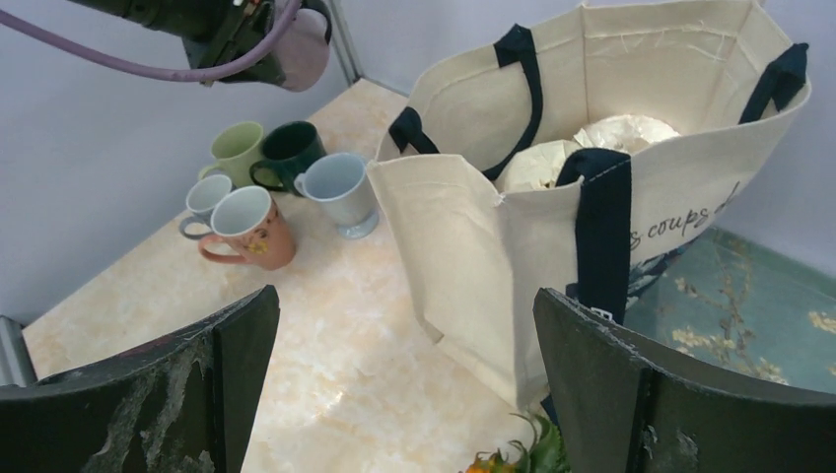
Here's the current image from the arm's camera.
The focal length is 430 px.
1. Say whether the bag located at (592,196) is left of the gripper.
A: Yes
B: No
B
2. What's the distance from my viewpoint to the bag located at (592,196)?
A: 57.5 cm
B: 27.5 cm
B
